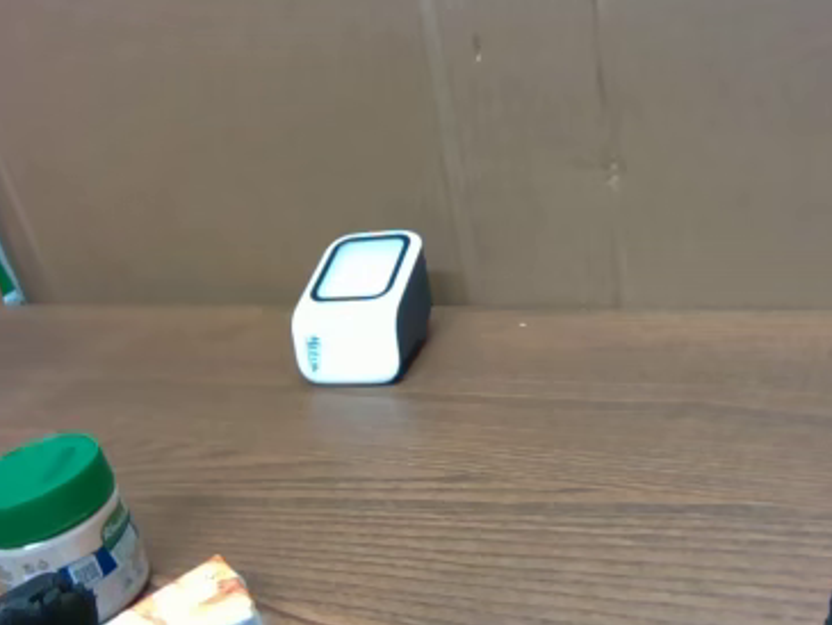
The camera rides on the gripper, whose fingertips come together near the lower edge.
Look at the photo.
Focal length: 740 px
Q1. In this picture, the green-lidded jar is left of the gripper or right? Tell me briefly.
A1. My answer: left.

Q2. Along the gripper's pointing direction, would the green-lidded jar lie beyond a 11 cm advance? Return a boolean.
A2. True

